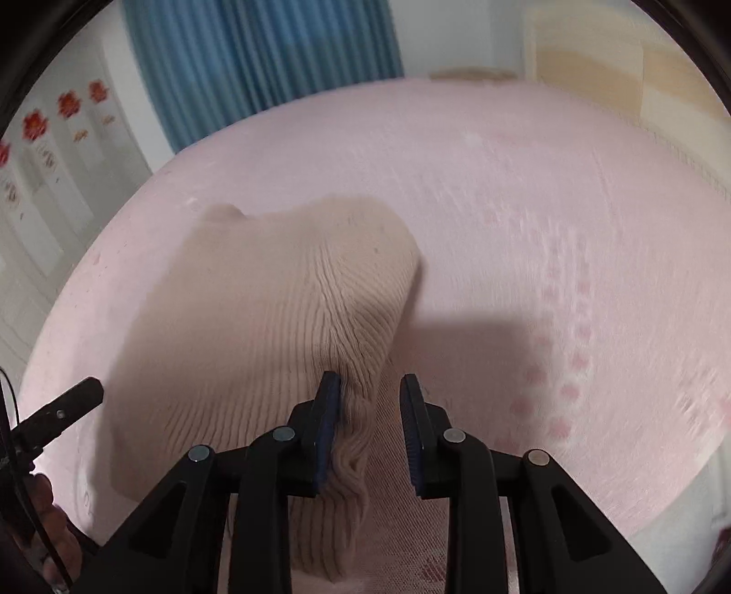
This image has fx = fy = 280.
What's the distance from my viewpoint to the spot at [417, 529]?
a) 221 mm b) 115 mm
b
What's the distance from my viewpoint to the spot at [329, 518]?
a) 48 mm b) 92 mm c) 13 mm d) 25 mm
b
What's the distance from my viewpoint to the spot at [333, 167]?
a) 1326 mm b) 733 mm c) 405 mm d) 2398 mm
c
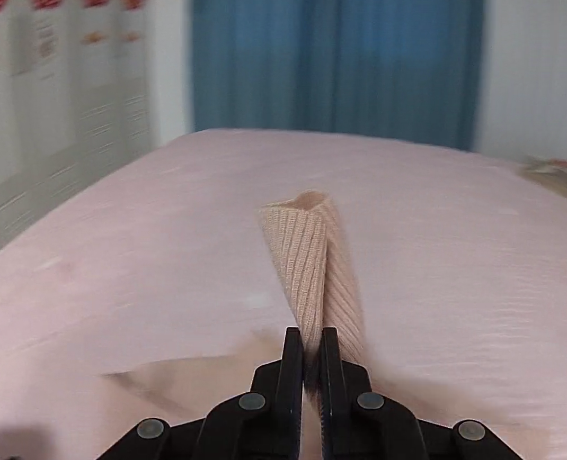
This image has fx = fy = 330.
What's the distance from my viewpoint to the spot at [457, 60]?
a) 736 mm b) 1569 mm
b
What's the distance from my viewpoint to the spot at [73, 164]?
a) 1603 mm b) 3285 mm
a
What's the distance from my viewpoint to the spot at [319, 186]?
a) 386 mm b) 817 mm c) 1728 mm d) 3654 mm
b
